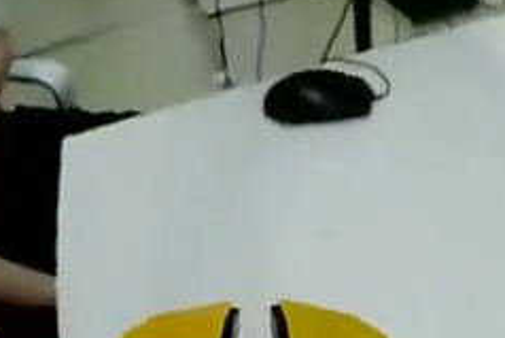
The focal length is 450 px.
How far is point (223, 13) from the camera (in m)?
2.12
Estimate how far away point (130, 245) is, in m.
0.38
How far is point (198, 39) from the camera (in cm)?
200.5
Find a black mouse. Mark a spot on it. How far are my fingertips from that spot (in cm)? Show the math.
Where the fingertips would meet: at (277, 289), depth ~ 12.8 cm
Black mouse: at (308, 96), depth ~ 45.0 cm
Ahead = object depth - fingertip depth = 45.0 - 12.8 = 32.2 cm
Right of the fingertips ~ 5.8 cm
Down from the fingertips ~ -6.4 cm
Total distance = sqrt(ahead**2 + right**2 + down**2) = sqrt(32.2**2 + 5.8**2 + (-6.4)**2) = 33.3 cm
